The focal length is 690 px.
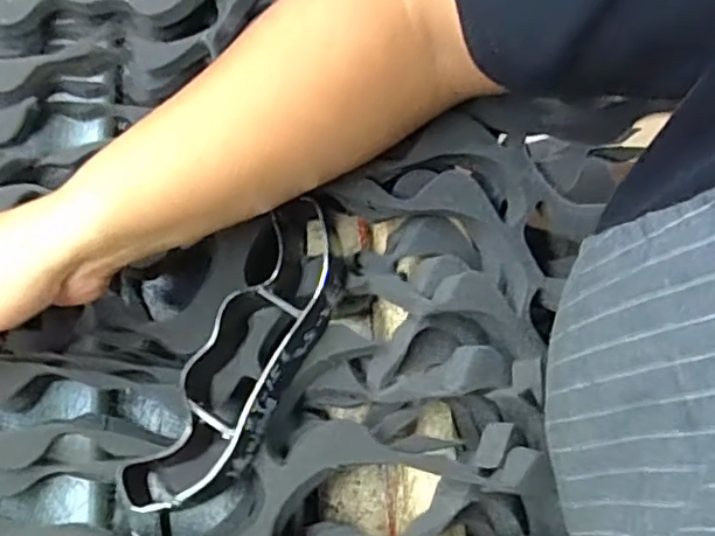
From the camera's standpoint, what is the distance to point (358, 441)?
1.238 ft

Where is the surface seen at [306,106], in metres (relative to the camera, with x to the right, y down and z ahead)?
(-0.025, -0.077, 0.331)

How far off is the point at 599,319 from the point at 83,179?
0.800ft

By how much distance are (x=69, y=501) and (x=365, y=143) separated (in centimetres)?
29.1

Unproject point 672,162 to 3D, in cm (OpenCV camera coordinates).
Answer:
(11.3, -3.8, 26.0)

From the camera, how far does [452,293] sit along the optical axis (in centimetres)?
38.4

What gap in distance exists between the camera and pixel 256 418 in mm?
381

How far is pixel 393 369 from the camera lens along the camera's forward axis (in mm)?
401

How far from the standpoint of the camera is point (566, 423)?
288 millimetres

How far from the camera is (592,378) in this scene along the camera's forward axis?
26.9cm

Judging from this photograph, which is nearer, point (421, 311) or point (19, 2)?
point (421, 311)

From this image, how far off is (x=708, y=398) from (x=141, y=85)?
1.322 ft

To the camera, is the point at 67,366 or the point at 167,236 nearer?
the point at 167,236

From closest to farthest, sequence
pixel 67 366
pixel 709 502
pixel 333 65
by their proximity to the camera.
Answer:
1. pixel 709 502
2. pixel 333 65
3. pixel 67 366

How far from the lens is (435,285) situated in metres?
0.390

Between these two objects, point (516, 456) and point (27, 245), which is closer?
point (27, 245)

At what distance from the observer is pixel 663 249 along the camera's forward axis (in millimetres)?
244

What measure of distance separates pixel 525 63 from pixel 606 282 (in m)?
0.096

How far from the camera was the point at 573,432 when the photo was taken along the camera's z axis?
28.5cm

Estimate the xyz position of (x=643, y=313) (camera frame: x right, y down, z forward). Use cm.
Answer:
(9.9, 1.6, 24.8)

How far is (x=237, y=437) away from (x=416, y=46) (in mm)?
220

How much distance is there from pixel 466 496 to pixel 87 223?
0.783 ft

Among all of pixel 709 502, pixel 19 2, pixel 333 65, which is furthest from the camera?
pixel 19 2
